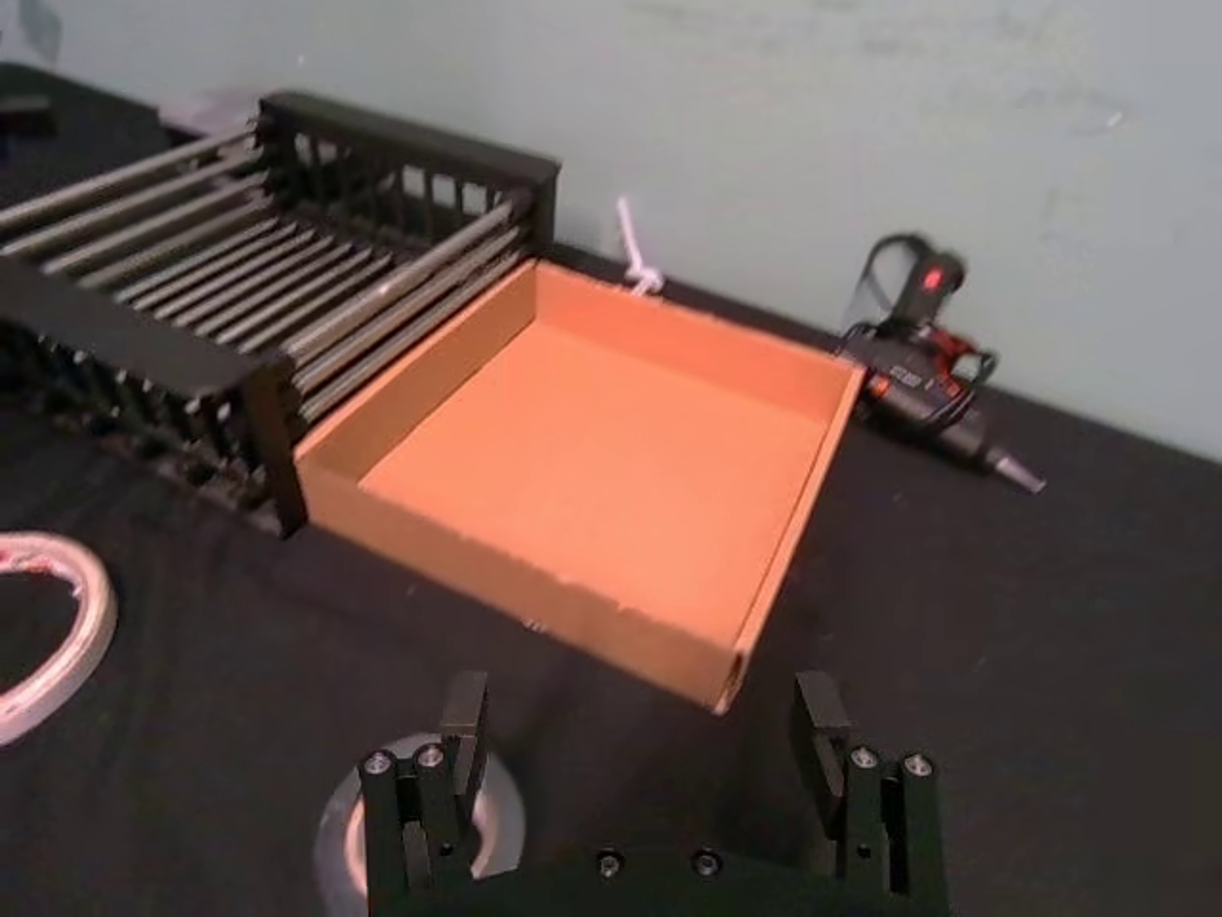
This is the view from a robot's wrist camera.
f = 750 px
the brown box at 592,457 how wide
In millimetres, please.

202 millimetres.

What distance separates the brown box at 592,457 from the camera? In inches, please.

14.9 inches.

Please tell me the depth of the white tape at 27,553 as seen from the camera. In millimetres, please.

301 millimetres.

